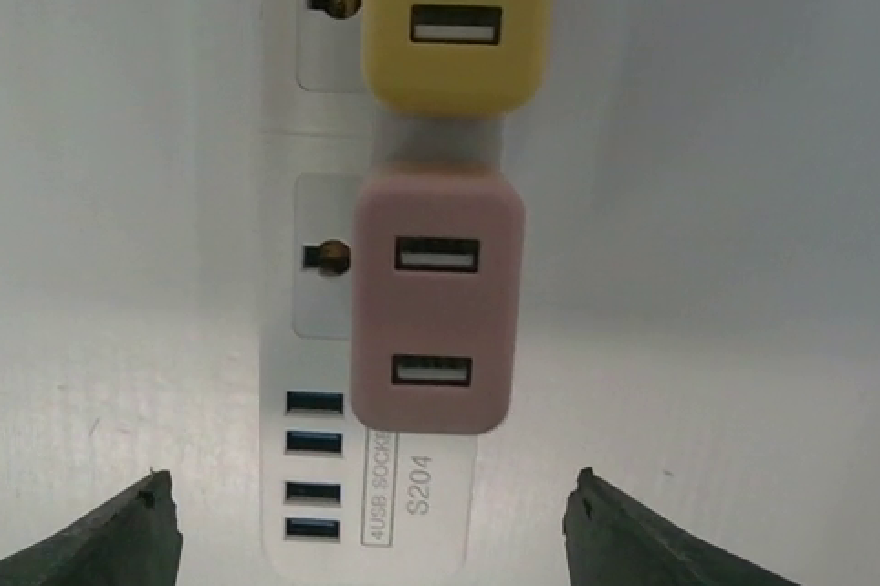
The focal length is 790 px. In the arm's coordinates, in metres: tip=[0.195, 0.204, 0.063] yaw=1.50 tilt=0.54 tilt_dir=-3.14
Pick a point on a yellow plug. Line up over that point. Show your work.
Yellow plug: pixel (457, 13)
Going straight down, the gripper lands at: (378, 430)
Offset right in the image ≈ 0.012 m
Offset up in the image ≈ 0.079 m
Image right, in the arm's axes = (cos(yaw), sin(yaw)) = (cos(1.50), sin(1.50)) = (0.071, 0.997)
Image up, in the arm's axes = (-sin(yaw), cos(yaw)) = (-0.997, 0.071)
Move = offset right × image right + offset up × image up = 0.012 × (0.071, 0.997) + 0.079 × (-0.997, 0.071) = (-0.078, 0.018) m
New position = tip + move = (0.195, 0.204) + (-0.078, 0.018) = (0.117, 0.222) m
Length of the move = √((-0.078)² + 0.018²) = 0.080 m
Lined up before moving (within 0.02 m)? 0.080 ≥ 0.02, so no
